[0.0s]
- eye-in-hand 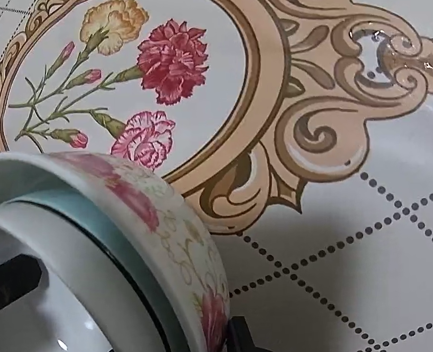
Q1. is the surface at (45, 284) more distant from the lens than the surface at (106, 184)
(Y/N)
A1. Y

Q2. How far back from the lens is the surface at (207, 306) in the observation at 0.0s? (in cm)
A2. 8.8

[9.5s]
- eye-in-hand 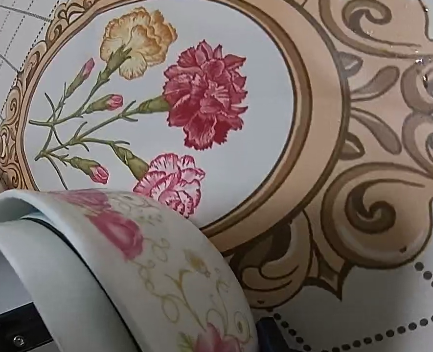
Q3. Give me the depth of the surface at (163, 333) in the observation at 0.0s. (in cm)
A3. 7.7

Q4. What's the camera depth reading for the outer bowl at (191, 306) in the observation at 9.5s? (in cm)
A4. 7.2

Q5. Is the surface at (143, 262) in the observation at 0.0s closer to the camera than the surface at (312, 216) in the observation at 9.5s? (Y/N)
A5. Y

